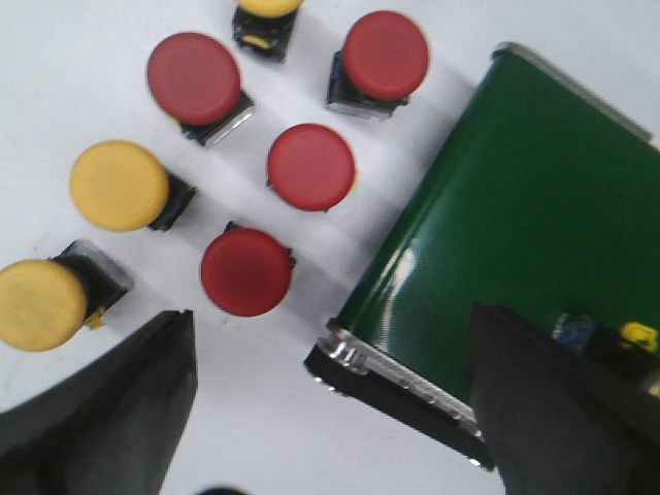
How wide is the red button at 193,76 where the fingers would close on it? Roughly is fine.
4 cm
